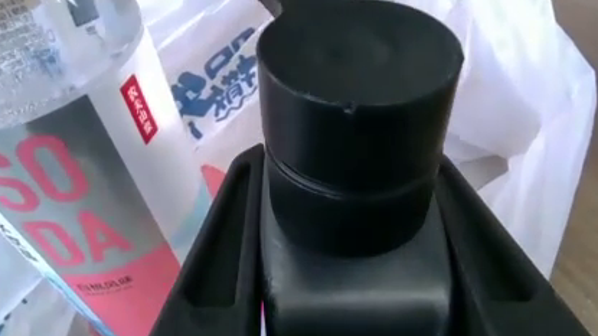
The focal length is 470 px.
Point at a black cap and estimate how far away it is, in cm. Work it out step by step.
Location: (360, 56)
Opposite edges: (261, 100), (442, 141)
Span in the image = sqrt((442 - 261)**2 + (141 - 100)**2) = 186 px
Physical span ~ 2.9 cm
Distance from the camera = focal length * physical span / span in the image = 470 * 2.9 / 186 = 7.3 cm
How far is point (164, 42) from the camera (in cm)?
20.3
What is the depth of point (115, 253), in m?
0.118
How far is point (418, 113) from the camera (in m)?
0.066
